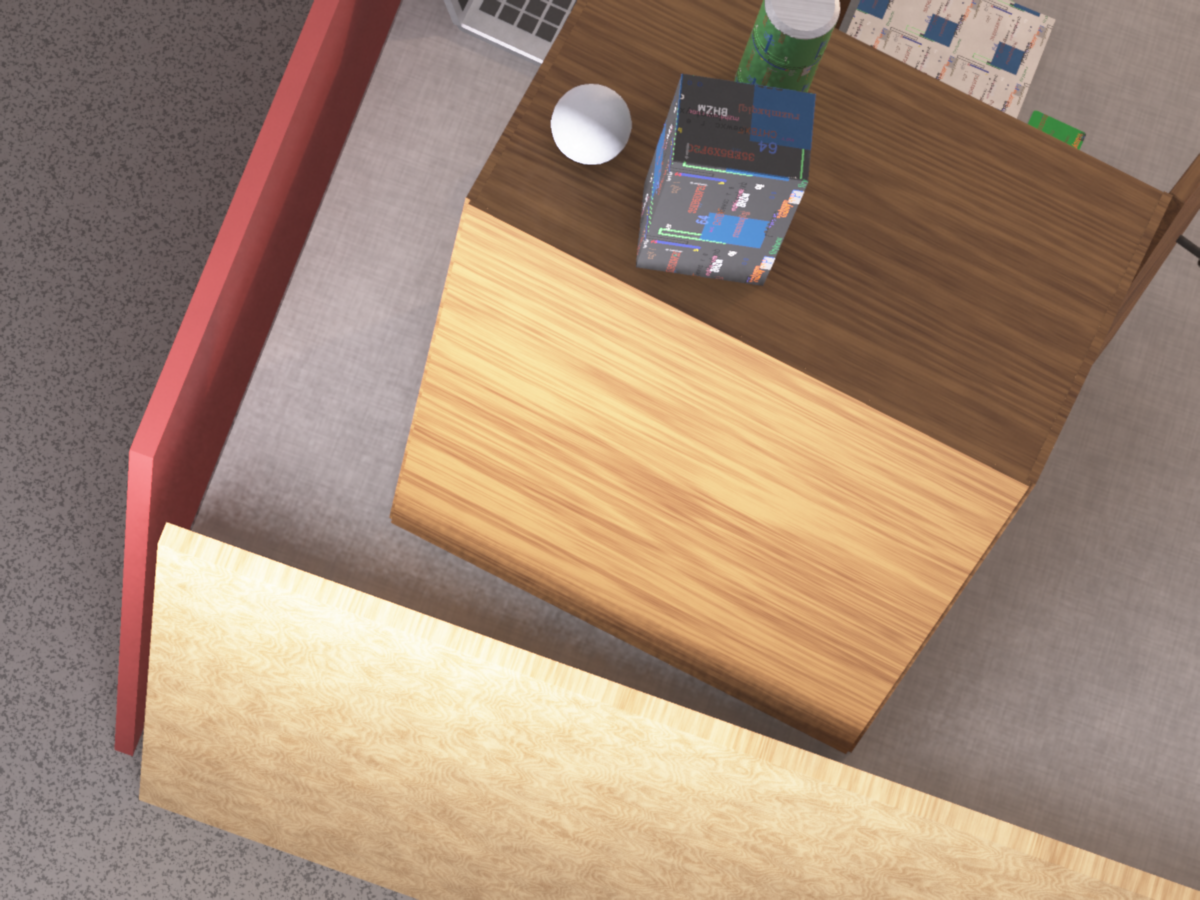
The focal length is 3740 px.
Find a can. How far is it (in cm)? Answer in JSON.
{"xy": [788, 43], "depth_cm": 259.5}
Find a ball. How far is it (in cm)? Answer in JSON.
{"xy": [591, 124], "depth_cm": 262.5}
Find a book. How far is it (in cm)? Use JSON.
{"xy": [961, 43], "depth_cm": 349.3}
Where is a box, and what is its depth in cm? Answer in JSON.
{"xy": [725, 179], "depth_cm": 250.5}
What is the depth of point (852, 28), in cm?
348.4
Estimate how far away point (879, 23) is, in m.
3.49
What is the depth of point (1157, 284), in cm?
344.3
